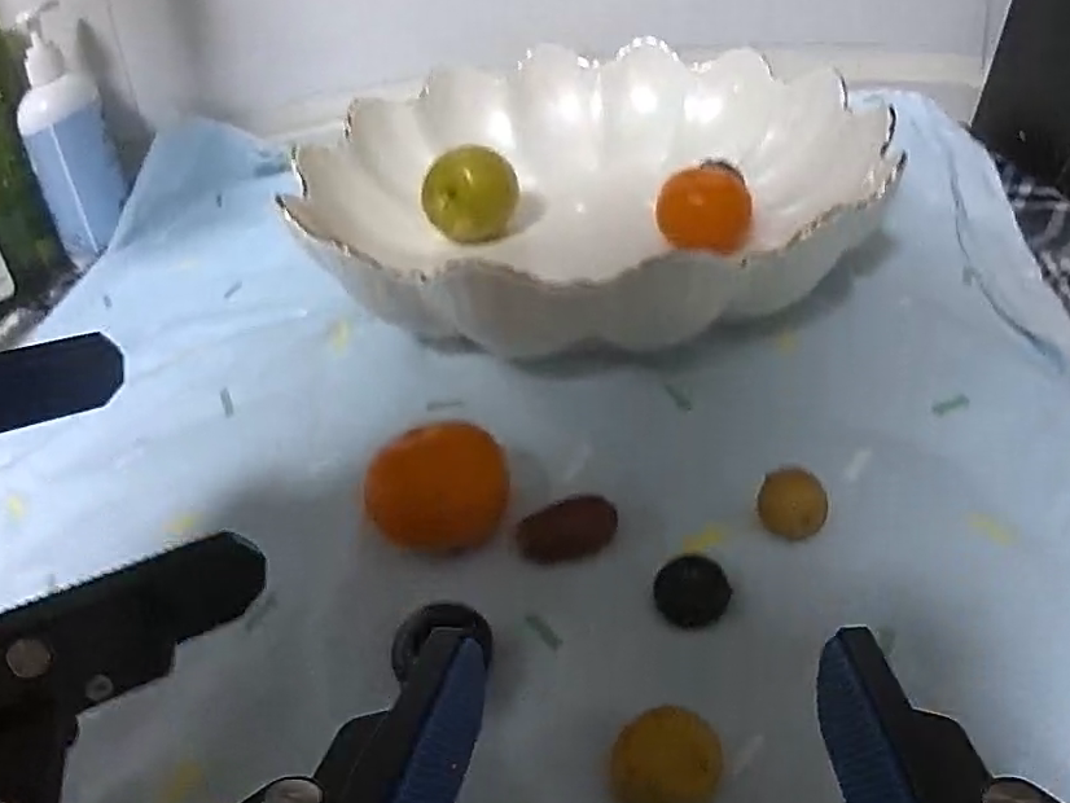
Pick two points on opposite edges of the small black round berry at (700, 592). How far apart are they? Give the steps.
Physical span ≈ 2.2 cm
Endpoints: (653, 592), (732, 592)
Span in pixels = 732 − 653 = 79 px
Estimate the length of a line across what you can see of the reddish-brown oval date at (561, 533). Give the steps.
Physical span ≈ 3.3 cm
Endpoints: (517, 548), (618, 514)
Span in pixels = √((618 − 517)² + (548 − 514)²) = 107 px
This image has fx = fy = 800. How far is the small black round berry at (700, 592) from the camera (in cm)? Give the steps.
Depth = focal length × physical span ÷ span in pixels = 800 × 2.2 ÷ 79 = 22.3 cm
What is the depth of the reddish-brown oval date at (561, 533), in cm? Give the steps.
Depth = focal length × physical span ÷ span in pixels = 800 × 3.3 ÷ 107 = 24.7 cm
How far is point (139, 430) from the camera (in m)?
0.297
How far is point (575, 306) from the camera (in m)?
0.258
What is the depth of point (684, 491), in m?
0.259
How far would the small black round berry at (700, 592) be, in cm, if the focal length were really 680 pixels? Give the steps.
Depth = focal length × physical span ÷ span in pixels = 680 × 2.2 ÷ 79 = 18.9 cm
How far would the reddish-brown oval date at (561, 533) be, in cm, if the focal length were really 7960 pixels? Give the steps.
Depth = focal length × physical span ÷ span in pixels = 7960 × 3.3 ÷ 107 = 245.5 cm
